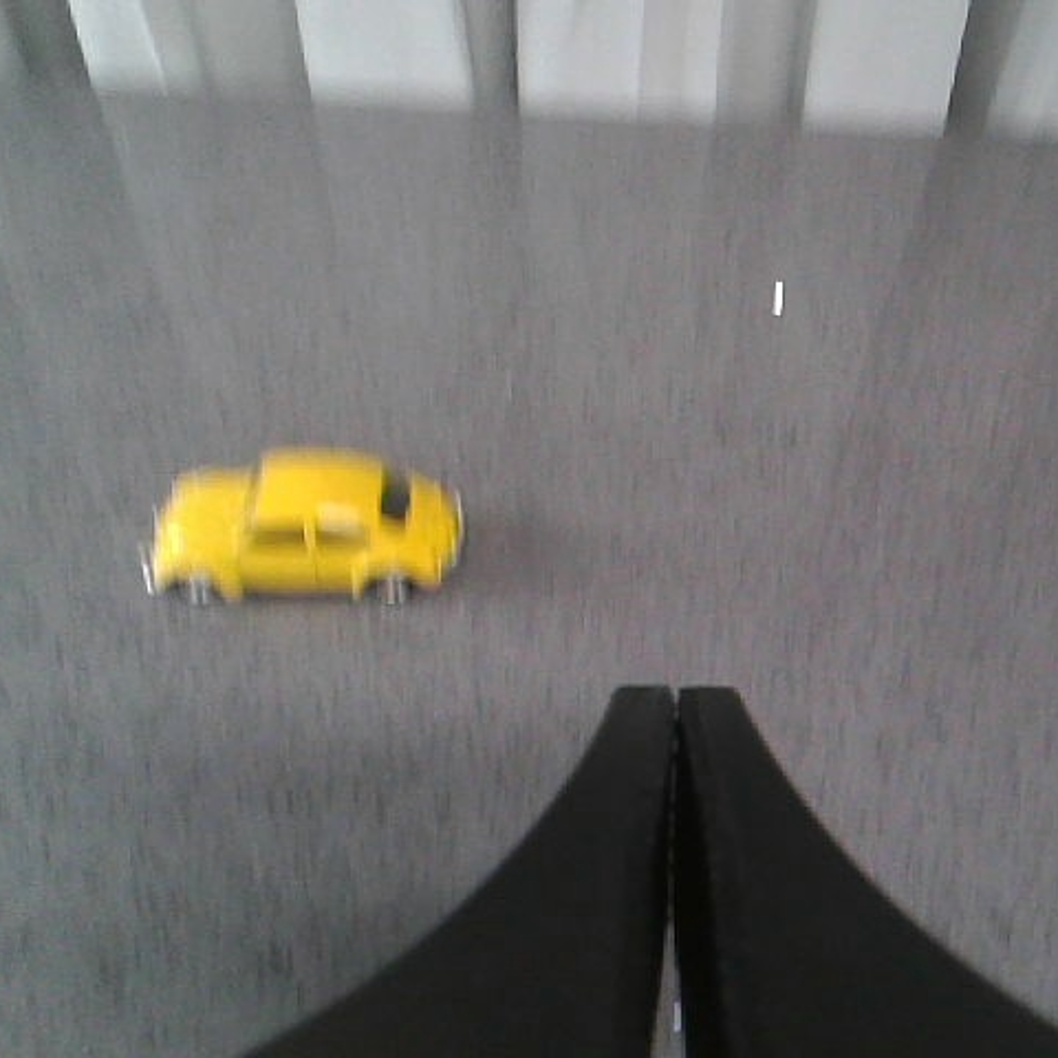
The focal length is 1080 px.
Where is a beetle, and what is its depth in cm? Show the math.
Pixel: (307, 532)
Endpoints: (155, 523), (464, 526)
Apparent size = √((464 - 155)² + (526 - 523)²) = 309 px
True size ≈ 11.0 cm
Depth = focal length · true size / apparent size = 1080 · 11.0 / 309 = 38.4 cm
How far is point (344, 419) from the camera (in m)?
0.47
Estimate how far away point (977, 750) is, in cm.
38.1
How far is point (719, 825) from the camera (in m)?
0.09
